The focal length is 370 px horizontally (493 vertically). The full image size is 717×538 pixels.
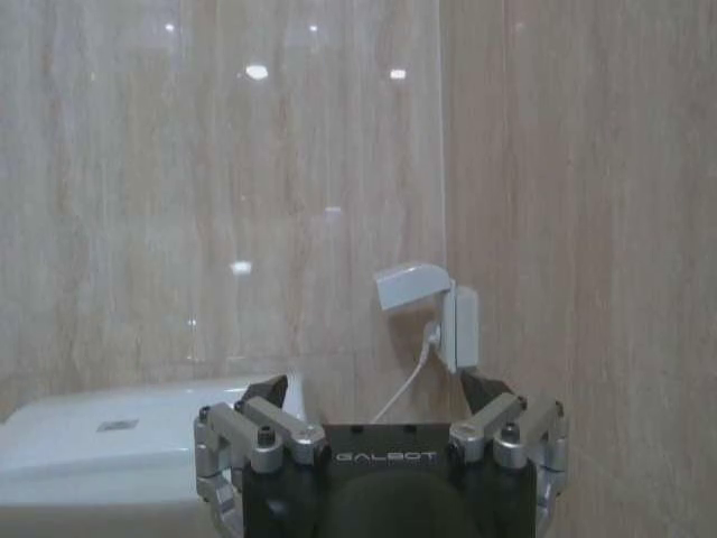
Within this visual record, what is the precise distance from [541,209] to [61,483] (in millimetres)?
508

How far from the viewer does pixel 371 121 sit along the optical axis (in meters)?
0.61

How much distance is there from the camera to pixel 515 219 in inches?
16.60

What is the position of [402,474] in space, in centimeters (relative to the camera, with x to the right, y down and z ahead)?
(1.2, 4.5, 11.1)

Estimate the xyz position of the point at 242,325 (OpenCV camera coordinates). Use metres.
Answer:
(-0.193, 0.058, 0.578)

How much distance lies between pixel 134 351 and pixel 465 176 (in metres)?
0.56

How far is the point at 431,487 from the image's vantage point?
106 millimetres

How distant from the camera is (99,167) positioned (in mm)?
574

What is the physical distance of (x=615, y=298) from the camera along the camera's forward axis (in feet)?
0.89

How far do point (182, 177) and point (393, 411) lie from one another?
1.468ft

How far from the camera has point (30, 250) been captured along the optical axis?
1.830 ft

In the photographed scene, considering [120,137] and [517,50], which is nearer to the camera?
[517,50]

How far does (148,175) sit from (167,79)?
0.12m

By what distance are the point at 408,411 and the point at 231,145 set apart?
43.9 cm

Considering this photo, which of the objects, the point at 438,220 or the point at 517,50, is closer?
the point at 517,50

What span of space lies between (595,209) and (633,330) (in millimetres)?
77

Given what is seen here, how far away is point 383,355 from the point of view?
0.59 m

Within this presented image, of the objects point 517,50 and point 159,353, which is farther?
point 159,353

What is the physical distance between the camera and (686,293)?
217mm

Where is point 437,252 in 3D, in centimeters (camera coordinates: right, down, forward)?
(12.5, -3.1, 61.1)

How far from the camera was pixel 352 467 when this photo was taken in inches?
4.65
